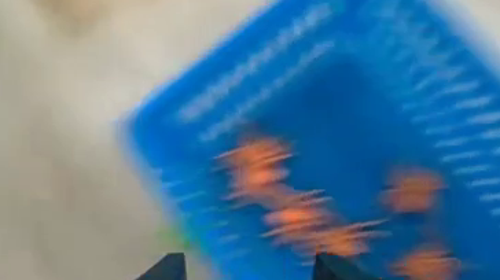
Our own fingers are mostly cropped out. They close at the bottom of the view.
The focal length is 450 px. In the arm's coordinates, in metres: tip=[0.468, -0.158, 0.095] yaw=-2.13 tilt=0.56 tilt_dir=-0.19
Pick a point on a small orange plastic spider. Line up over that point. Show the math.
Small orange plastic spider: pixel (296, 220)
Where the gripper would land: (283, 269)
Error right in the picture ≈ 0.005 m
Error up in the picture ≈ 0.022 m
Picture right, in the arm's axes = (cos(yaw), sin(yaw)) = (cos(-2.13), sin(-2.13)) = (-0.531, -0.848)
Picture up, in the arm's axes = (-sin(yaw), cos(yaw)) = (0.848, -0.531)
Move = error right × picture right + error up × picture up = 0.005 × (-0.531, -0.848) + 0.022 × (0.848, -0.531) = (0.016, -0.016) m
Target = tip + move = (0.468, -0.158) + (0.016, -0.016) = (0.484, -0.174) m
Length of the move = √(0.016² + (-0.016)²) = 0.023 m
Already lined up (within 0.02 m)? 0.023 ≥ 0.02, so no
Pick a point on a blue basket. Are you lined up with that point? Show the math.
Blue basket: pixel (348, 72)
Where the gripper would land: (283, 269)
Error right in the picture ≈ 0.031 m
Error up in the picture ≈ 0.089 m
Picture right, in the arm's axes = (cos(yaw), sin(yaw)) = (cos(-2.13), sin(-2.13)) = (-0.531, -0.848)
Picture up, in the arm's axes = (-sin(yaw), cos(yaw)) = (0.848, -0.531)
Move = error right × picture right + error up × picture up = 0.031 × (-0.531, -0.848) + 0.089 × (0.848, -0.531) = (0.059, -0.074) m
Target = tip + move = (0.468, -0.158) + (0.059, -0.074) = (0.527, -0.232) m
Length of the move = √(0.059² + (-0.074)²) = 0.095 m
Lined up (within 0.02 m)? 0.095 ≥ 0.02, so no
